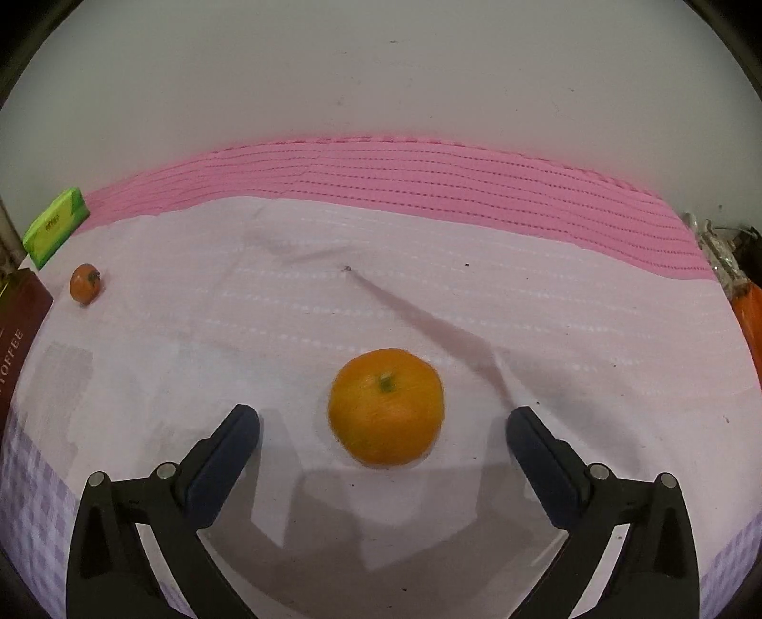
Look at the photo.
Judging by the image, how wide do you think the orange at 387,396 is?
I'd put it at 40 mm.
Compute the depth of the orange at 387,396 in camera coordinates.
92 mm or so.
